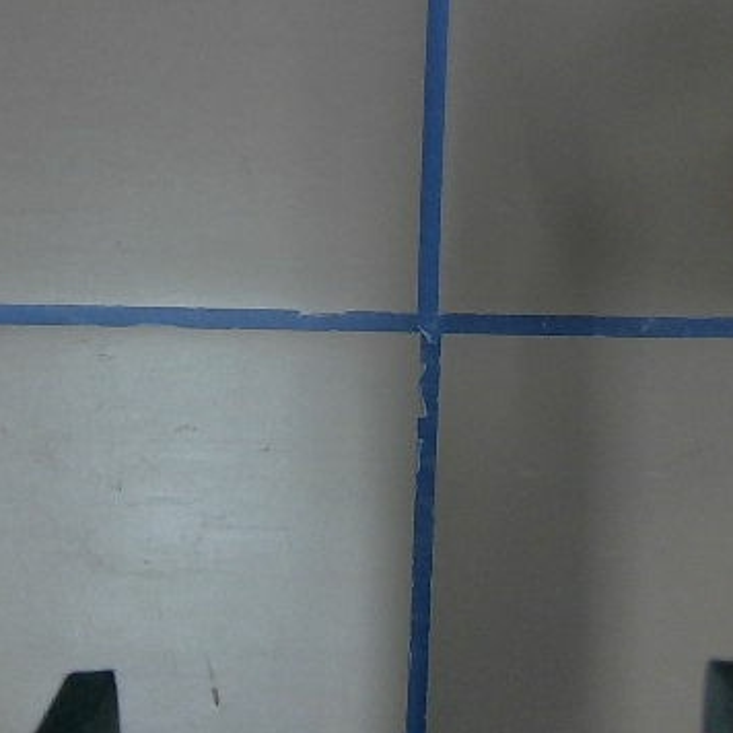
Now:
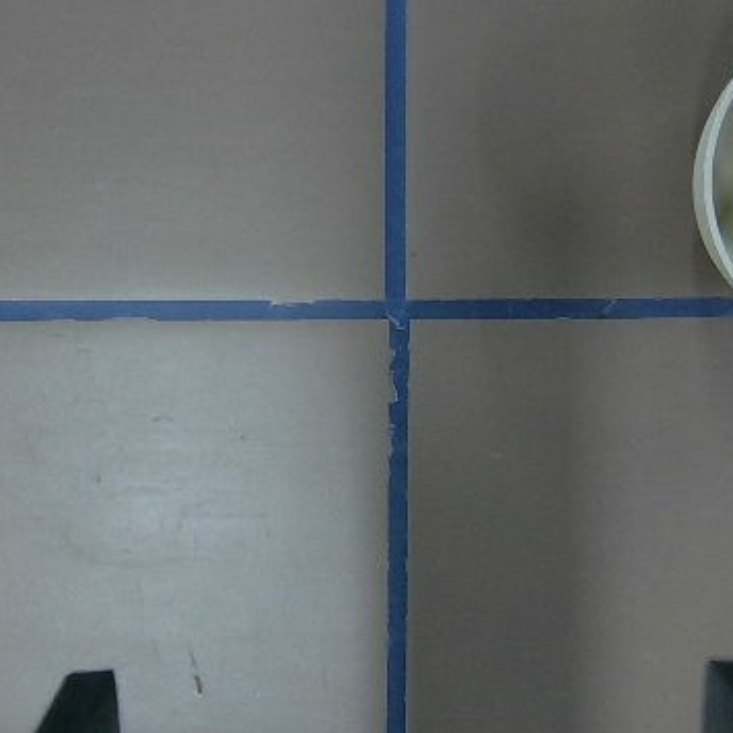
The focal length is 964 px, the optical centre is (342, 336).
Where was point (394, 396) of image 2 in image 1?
[423, 411]
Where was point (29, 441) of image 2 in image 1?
[50, 448]
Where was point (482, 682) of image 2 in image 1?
[505, 703]
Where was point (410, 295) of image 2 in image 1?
[443, 308]
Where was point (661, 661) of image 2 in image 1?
[689, 687]
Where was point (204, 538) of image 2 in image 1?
[226, 550]
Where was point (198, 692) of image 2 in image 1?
[215, 705]
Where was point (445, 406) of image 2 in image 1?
[476, 423]
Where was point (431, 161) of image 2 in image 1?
[469, 172]
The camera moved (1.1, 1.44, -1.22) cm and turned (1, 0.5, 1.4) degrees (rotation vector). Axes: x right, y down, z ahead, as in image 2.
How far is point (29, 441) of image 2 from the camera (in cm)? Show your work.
In image 1: (50, 448)
Lens distortion: small
Without the rotation = (50, 448) rotated by (-1, -0.5, -1.4) degrees = (43, 473)
Parallax in y = 473 - 441 = 32 px
Pixels from centre = 473 - 336 = 137 px
Depth = (focal length × move down - pixels from centre × move ahead) / parallax = (964 × 1.44 - 137 × (-1.22)) / 32 = (1388.16 - (-167.14)) / 32 = 1555.3 / 32 = 48.6 cm
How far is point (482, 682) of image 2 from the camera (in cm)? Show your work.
In image 1: (505, 703)
Lens distortion: small
Without the rotation = (505, 703) rotated by (-1, -0.5, -1.4) degrees = (507, 718)
Parallax in y = 718 - 682 = 36 px
Pixels from centre = 718 - 336 = 382 px
Depth = (focal length × move down - pixels from centre × move ahead) / parallax = (964 × 1.44 - 382 × (-1.22)) / 36 = (1388.16 - (-466.04)) / 36 = 1854.2 / 36 = 51.5 cm
